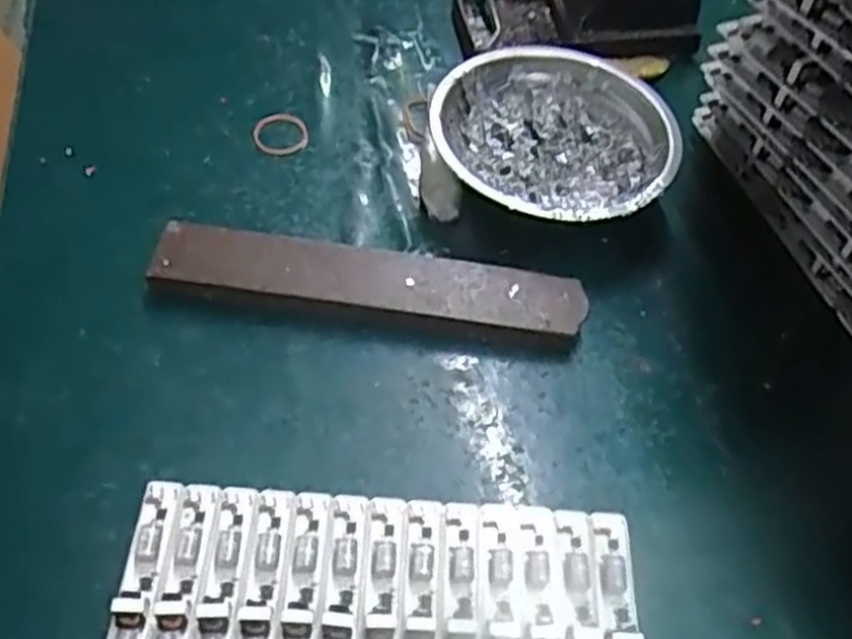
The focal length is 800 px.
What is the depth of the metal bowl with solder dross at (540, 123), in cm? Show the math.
Edges: (429, 133), (680, 133)
Real size ≈ 13.4 cm
Apparent size = 680 - 429 = 251 px
Distance from the camera = focal length × real size / apparent size = 800 × 13.4 / 251 = 42.7 cm
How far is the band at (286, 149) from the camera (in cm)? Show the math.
Edges: (251, 135), (309, 135)
Real size ≈ 3.2 cm
Apparent size = 309 - 251 = 58 px
Distance from the camera = focal length × real size / apparent size = 800 × 3.2 / 58 = 44.1 cm
